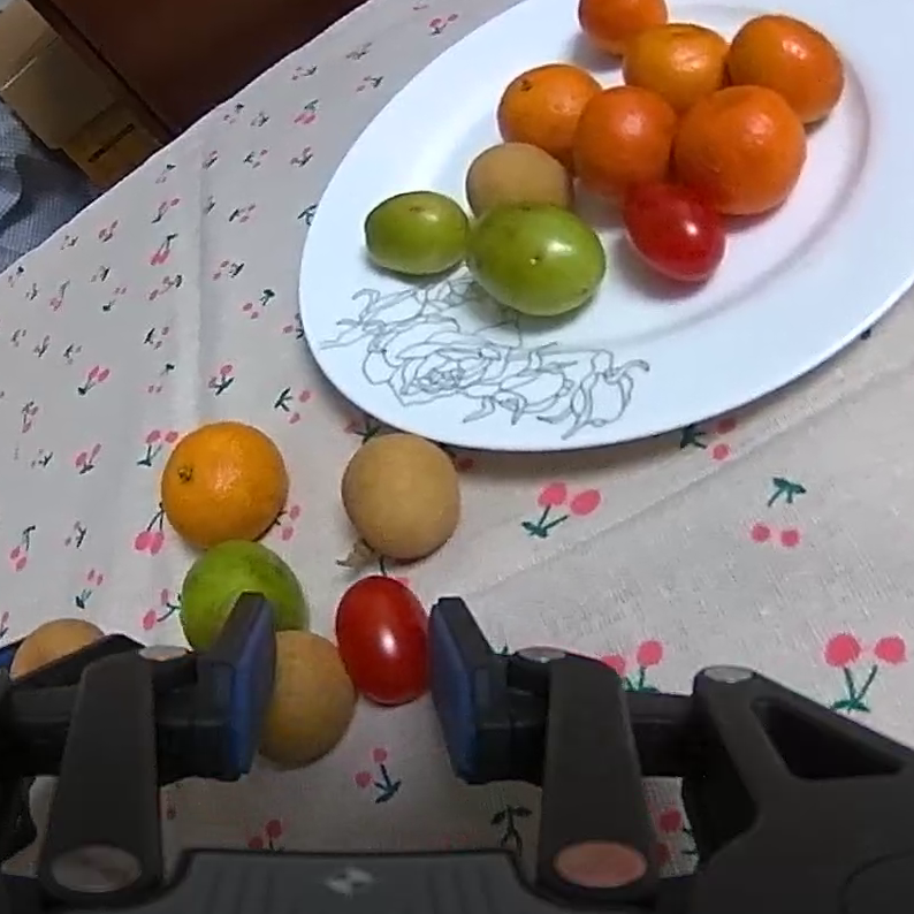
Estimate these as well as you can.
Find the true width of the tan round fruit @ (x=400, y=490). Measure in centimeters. Around 2.6 centimeters across.
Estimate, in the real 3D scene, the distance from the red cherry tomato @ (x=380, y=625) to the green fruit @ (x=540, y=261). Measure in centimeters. That's roughly 9.0 centimeters.
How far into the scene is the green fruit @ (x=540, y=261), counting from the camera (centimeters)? Roughly 19.3 centimeters from the viewpoint.
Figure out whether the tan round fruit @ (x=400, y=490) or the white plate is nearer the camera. Should be the tan round fruit.
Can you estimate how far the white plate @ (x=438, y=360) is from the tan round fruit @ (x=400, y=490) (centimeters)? roughly 4.2 centimeters
